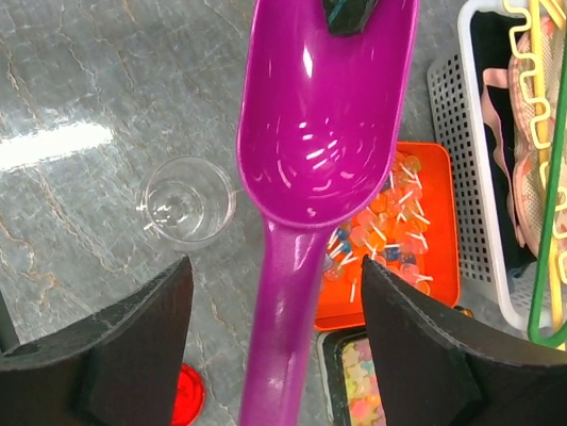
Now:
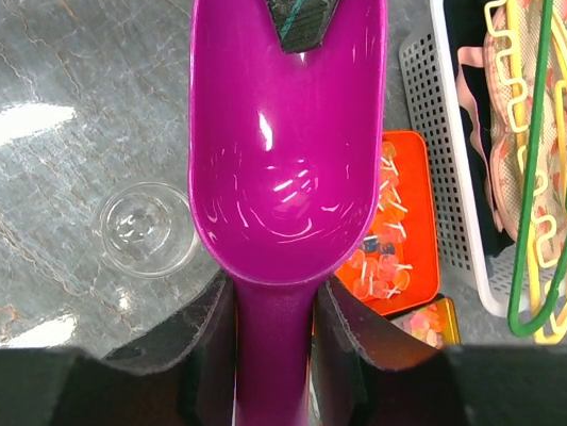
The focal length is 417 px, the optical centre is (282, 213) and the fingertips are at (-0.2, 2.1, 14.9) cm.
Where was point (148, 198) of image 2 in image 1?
[185, 187]
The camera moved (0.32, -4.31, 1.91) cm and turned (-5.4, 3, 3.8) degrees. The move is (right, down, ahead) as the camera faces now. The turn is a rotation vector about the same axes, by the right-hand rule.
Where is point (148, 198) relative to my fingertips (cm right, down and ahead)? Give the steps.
Match in image 1: (185, 187)
Lens distortion: small
With the camera's turn undone = (185, 187) rotated by (5.4, -3, -3.8) degrees = (158, 154)
Disparity in y = 154 - 198 = -44 px
Pixels from centre = 154 - 213 = -59 px
Depth = (focal length * move down - pixels from centre * move ahead) / disparity = (417 * (-4.31) - (-59) * 1.91) / (-44) = (-1797.27 - (-112.69)) / (-44) = -1684.58 / (-44) = 38.3 cm
Right of the camera = (x - centre x) * depth / focal length = (148 - 282) * 38.3 / 417 = -12.3 cm
Down from the camera = (y - centre y) * depth / focal length = (198 - 213) * 38.3 / 417 = -1.4 cm
From the fingertips = (right, down, depth) - fingertips = (-12.3, -1.4, 38.3) - (-0.2, 2.1, 14.9) = (-12.1, -3.5, 23.4) cm
Between the fingers? no
